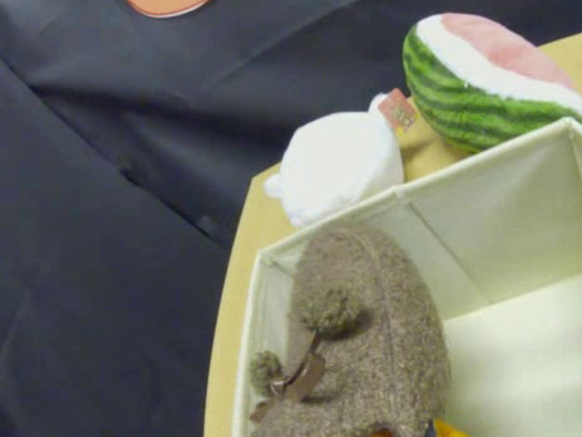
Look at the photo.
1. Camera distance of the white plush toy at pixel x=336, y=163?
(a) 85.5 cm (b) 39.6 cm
(b)
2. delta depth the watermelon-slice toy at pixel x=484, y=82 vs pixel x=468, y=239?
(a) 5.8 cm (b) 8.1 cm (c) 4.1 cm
(b)
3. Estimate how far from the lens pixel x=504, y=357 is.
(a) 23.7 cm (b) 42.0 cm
(a)
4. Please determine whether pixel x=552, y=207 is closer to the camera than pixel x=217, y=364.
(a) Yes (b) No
(a)
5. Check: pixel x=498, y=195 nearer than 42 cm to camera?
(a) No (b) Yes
(b)
